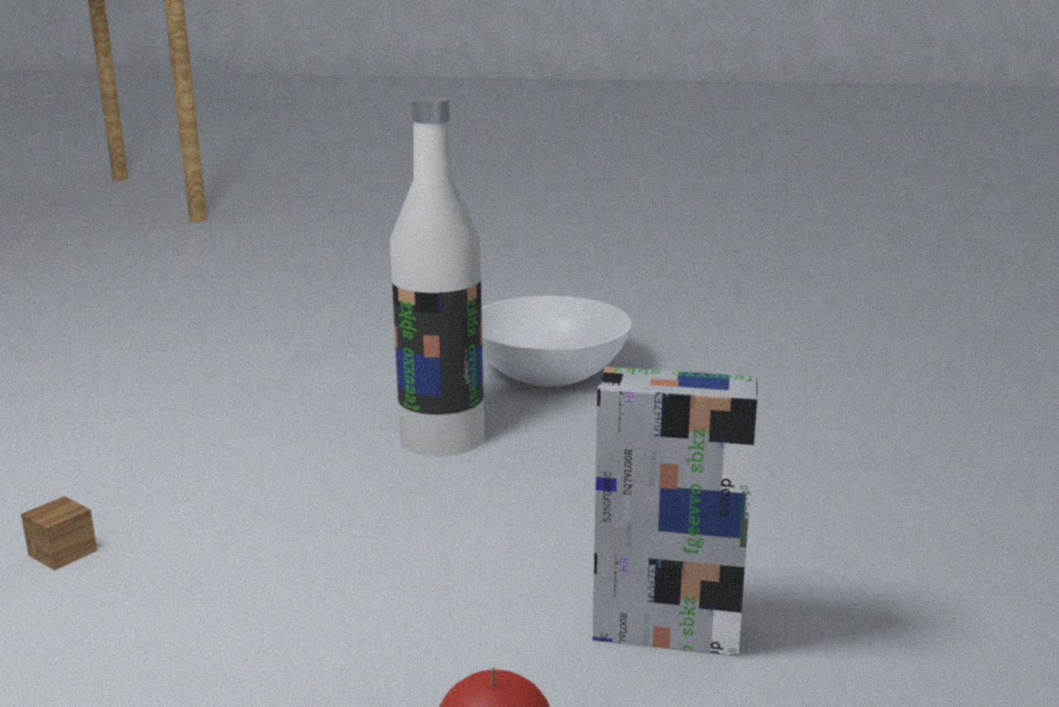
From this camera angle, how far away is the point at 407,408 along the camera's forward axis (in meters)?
0.976

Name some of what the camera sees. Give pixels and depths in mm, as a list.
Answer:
- box (672,507): 684 mm
- bowl (552,332): 1212 mm

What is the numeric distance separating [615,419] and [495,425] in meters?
0.382

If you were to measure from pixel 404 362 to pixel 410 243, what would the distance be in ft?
0.349

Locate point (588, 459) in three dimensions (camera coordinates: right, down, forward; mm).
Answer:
(51, 91, 976)

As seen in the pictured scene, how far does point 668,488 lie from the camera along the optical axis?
679mm

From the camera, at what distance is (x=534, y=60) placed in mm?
3319

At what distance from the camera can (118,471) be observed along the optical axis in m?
0.957

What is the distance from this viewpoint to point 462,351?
0.953 meters

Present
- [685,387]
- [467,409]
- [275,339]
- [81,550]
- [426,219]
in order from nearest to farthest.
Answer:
[685,387]
[81,550]
[426,219]
[467,409]
[275,339]

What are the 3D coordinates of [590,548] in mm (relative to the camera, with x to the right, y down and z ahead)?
(45, 145, 837)

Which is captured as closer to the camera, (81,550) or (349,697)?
(349,697)

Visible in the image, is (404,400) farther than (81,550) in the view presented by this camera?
Yes

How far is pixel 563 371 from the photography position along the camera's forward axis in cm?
108.5

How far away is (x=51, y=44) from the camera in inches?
138.68

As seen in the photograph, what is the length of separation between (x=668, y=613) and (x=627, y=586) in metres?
0.031

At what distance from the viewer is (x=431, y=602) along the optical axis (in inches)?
30.36

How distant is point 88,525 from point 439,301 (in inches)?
12.53
